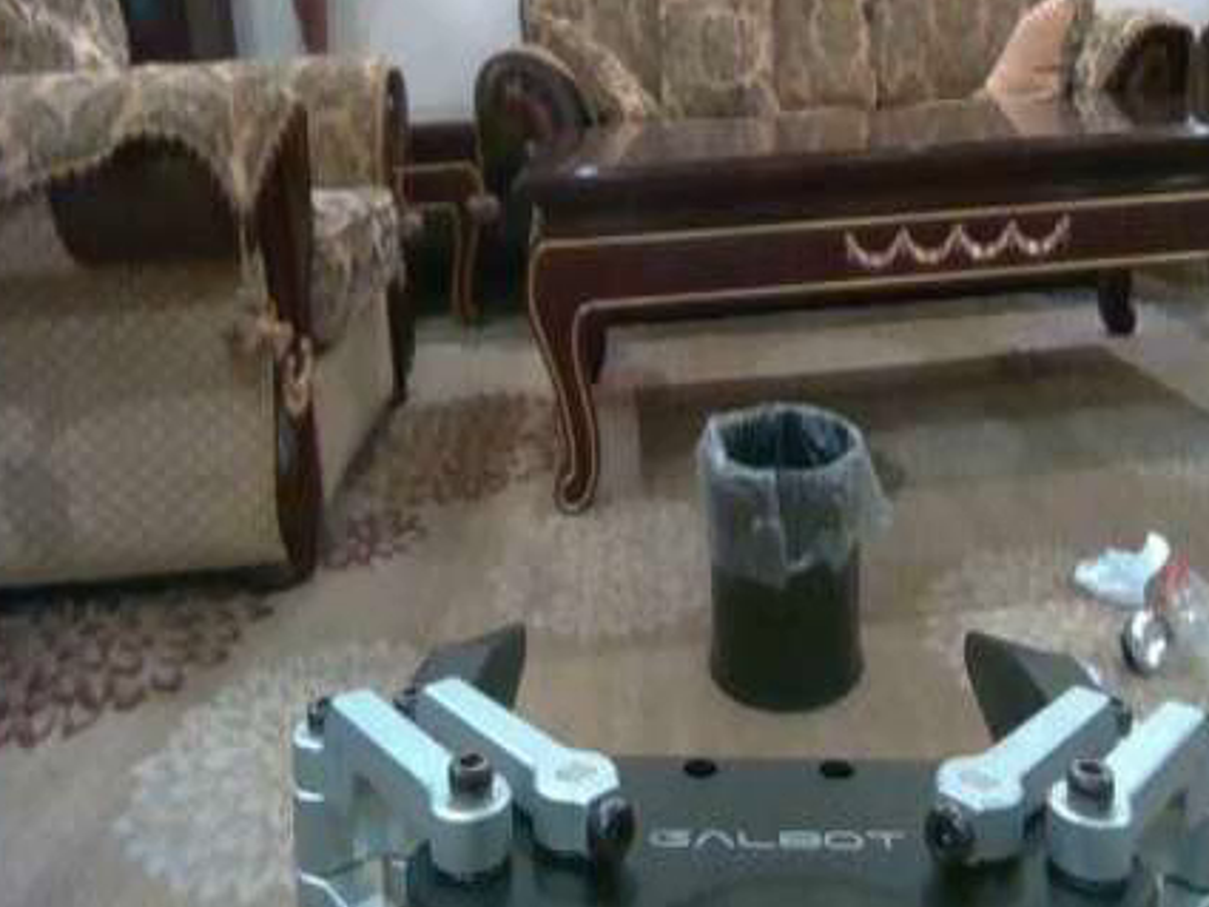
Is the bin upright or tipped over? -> Upright
The upright bin at pixel (786, 553): how wide? I need it in m. Just the number. -> 0.2
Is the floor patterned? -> Yes
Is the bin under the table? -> No, it's in front of it.
